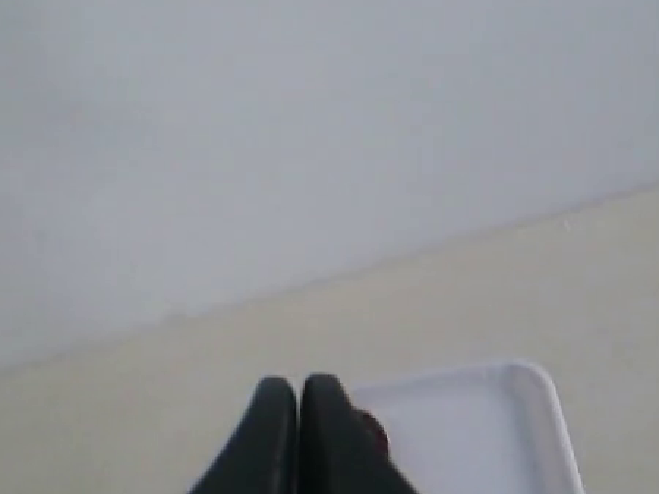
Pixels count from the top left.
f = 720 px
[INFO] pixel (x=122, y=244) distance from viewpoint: 24 in
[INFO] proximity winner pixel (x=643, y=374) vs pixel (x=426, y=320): pixel (x=643, y=374)
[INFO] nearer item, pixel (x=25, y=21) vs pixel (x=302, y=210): pixel (x=25, y=21)
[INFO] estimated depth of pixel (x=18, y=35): 20 in
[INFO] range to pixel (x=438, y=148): 23 in
